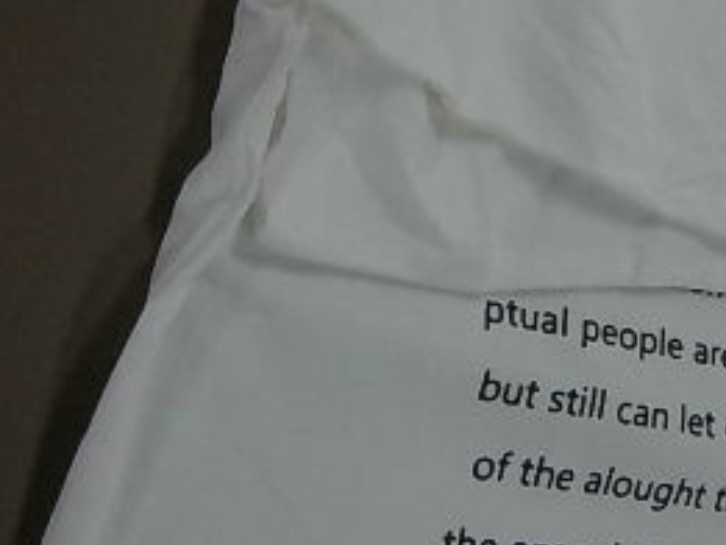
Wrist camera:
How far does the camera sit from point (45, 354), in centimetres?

32.4

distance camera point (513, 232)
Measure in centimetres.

37.4

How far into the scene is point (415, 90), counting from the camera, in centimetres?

35.9

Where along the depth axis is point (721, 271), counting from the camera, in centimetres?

40.7

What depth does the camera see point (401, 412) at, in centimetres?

36.1

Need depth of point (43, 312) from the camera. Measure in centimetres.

32.4

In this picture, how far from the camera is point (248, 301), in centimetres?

34.2

